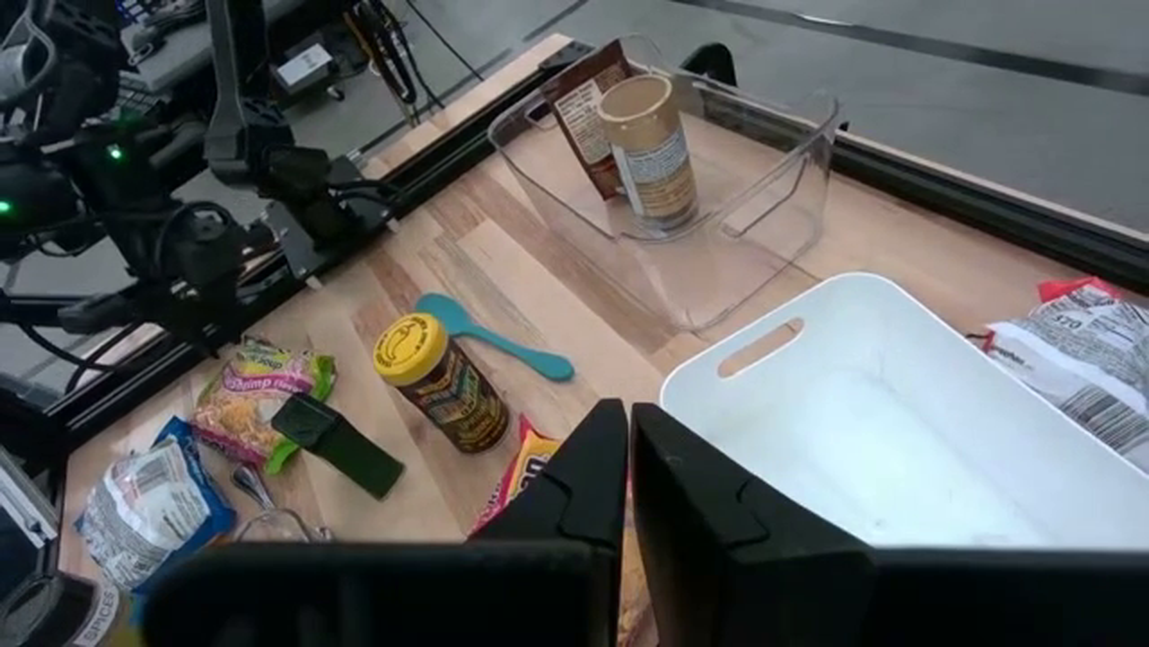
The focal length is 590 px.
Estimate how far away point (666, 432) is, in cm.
8.9
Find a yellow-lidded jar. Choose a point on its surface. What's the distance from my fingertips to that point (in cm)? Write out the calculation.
Where the fingertips would meet: at (631, 426), depth ≈ 10.9 cm
Yellow-lidded jar: at (424, 365), depth ≈ 35.5 cm
Ahead = object depth - fingertip depth = 35.5 - 10.9 = 24.6 cm
Right of the fingertips ≈ -10.2 cm
Down from the fingertips ≈ 0.5 cm
Straight-line distance = √(ahead² + right² + down²) = √(24.6² + (-10.2)² + 0.5²) = 26.6 cm
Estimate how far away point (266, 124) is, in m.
0.552
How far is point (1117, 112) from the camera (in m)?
1.594
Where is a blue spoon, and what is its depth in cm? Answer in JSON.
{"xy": [541, 358], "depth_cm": 46.3}
